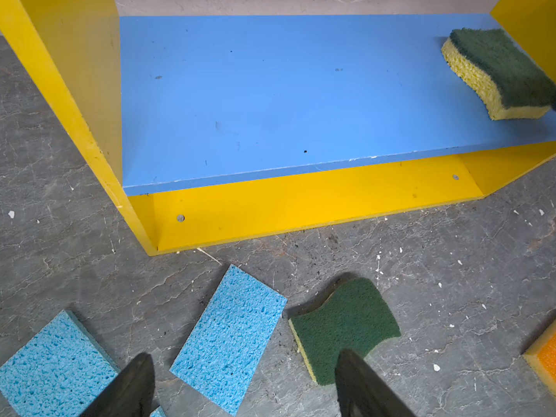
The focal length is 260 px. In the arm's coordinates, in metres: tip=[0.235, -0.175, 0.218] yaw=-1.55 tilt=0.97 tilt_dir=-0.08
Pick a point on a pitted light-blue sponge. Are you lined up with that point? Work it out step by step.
Pitted light-blue sponge: at (219, 356)
Where the gripper would land if it went straight down: (221, 371)
Offset right in the image ≈ -0.002 m
Offset up in the image ≈ 0.013 m
Image right, in the arm's axes = (cos(yaw), sin(yaw)) = (cos(-1.55), sin(-1.55)) = (0.021, -1.000)
Image up, in the arm's axes = (-sin(yaw), cos(yaw)) = (1.000, 0.021)
Move = offset right × image right + offset up × image up = -0.002 × (0.021, -1.000) + 0.013 × (1.000, 0.021) = (0.013, 0.002) m
Target = tip + move = (0.235, -0.175) + (0.013, 0.002) = (0.248, -0.173) m
Length of the move = √(0.013² + 0.002²) = 0.013 m
Lined up (within 0.02 m)? 0.013 < 0.02, so yes
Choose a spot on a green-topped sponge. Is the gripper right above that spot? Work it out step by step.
Green-topped sponge: at (351, 322)
Where the gripper would land if it went straight down: (221, 371)
Offset right in the image ≈ 0.141 m
Offset up in the image ≈ 0.044 m
Image right, in the arm's axes = (cos(yaw), sin(yaw)) = (cos(-1.55), sin(-1.55)) = (0.021, -1.000)
Image up, in the arm's axes = (-sin(yaw), cos(yaw)) = (1.000, 0.021)
Move = offset right × image right + offset up × image up = 0.141 × (0.021, -1.000) + 0.044 × (1.000, 0.021) = (0.047, -0.140) m
Target = tip + move = (0.235, -0.175) + (0.047, -0.140) = (0.282, -0.315) m
Length of the move = √(0.047² + (-0.140)²) = 0.148 m
Lined up (within 0.02 m)? 0.148 ≥ 0.02, so no
